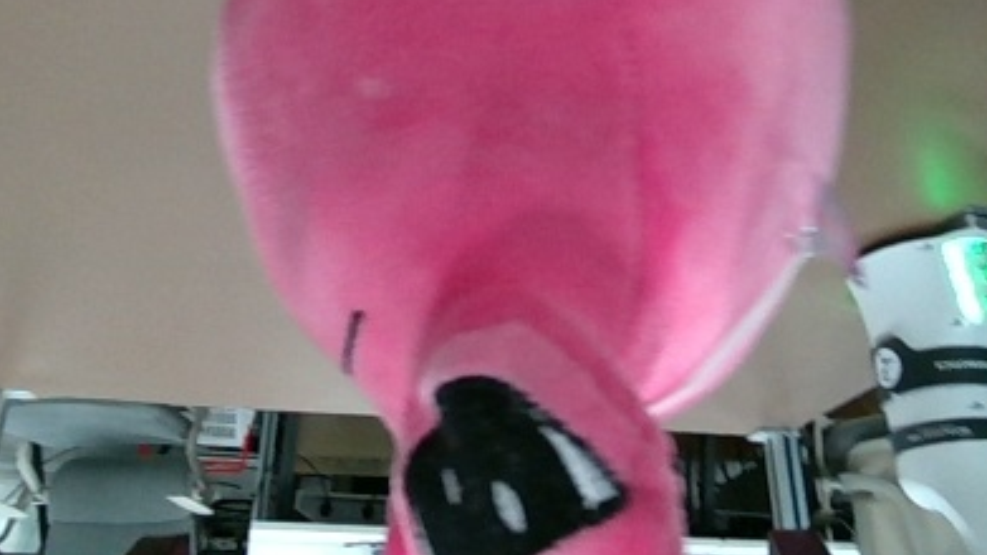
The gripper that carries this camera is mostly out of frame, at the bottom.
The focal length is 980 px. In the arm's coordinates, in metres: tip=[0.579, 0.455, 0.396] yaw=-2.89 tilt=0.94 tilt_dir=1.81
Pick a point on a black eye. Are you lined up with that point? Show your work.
Black eye: pixel (498, 503)
Spot straight below the gripper: (482, 536)
Offset right in the picture ≈ 0.002 m
Offset up in the picture ≈ 0.003 m
Picture right, in the arm's axes = (cos(yaw), sin(yaw)) = (cos(-2.89), sin(-2.89)) = (-0.969, -0.249)
Picture up, in the arm's axes = (-sin(yaw), cos(yaw)) = (0.249, -0.969)
Move = offset right × picture right + offset up × picture up = 0.002 × (-0.969, -0.249) + 0.003 × (0.249, -0.969) = (-0.001, -0.003) m
Target = tip + move = (0.579, 0.455) + (-0.001, -0.003) = (0.578, 0.452) m
Distance to move = √((-0.001)² + (-0.003)²) = 0.003 m
Lined up (within 0.02 m)? 0.003 < 0.02, so yes
